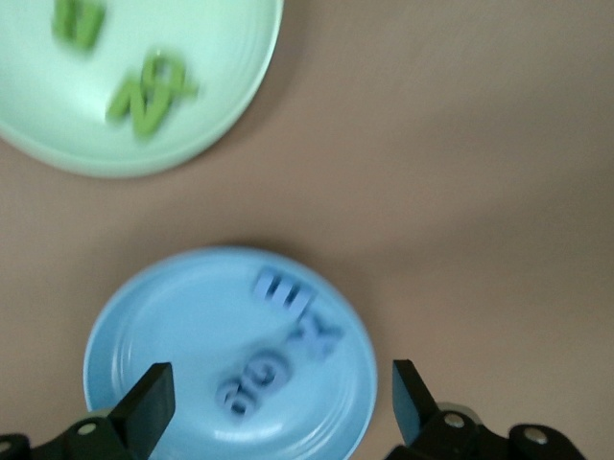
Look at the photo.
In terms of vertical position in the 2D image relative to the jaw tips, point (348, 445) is further down.
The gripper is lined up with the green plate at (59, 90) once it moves 14.3 cm to the left and 13.9 cm up.
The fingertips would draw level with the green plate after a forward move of 8.1 cm.
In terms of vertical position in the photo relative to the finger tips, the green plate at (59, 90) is further up.
